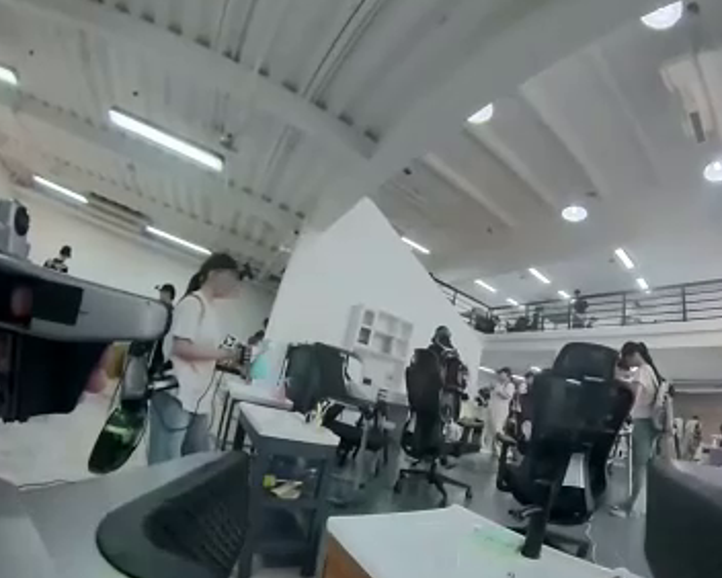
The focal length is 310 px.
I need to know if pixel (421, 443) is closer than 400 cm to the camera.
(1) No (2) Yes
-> 2
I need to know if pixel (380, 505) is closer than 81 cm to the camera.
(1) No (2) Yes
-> 1
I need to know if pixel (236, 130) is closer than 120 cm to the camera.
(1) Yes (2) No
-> 2
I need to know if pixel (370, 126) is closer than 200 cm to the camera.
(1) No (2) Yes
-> 1
